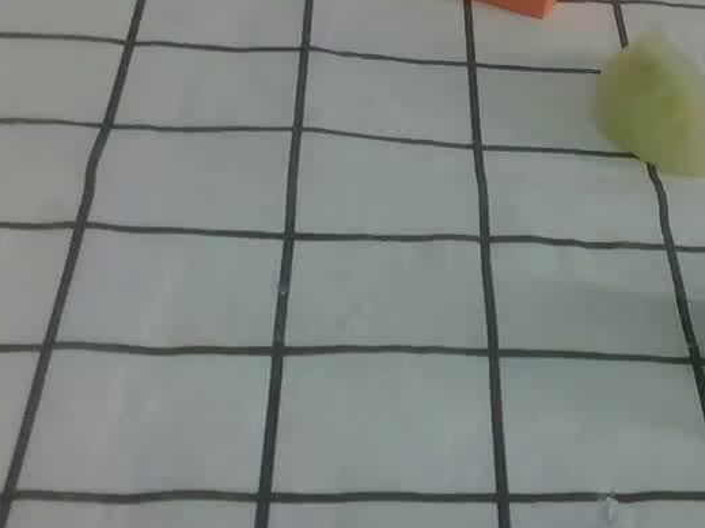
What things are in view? A white surface with a dark grid, a pale green rounded object and part of an orange object are in view.
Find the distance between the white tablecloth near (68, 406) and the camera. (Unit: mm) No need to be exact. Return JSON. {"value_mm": 264}
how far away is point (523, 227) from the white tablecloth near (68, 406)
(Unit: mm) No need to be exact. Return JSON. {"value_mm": 118}
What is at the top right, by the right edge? It is a pale yellow-green, rounded object that I can't identify for certain.
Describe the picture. A white surface with dark grid lines fills most of the view, with a pale green object at the upper right and a bit of something orange at the top edge.
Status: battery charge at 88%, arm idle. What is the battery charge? The battery charge is 88%.
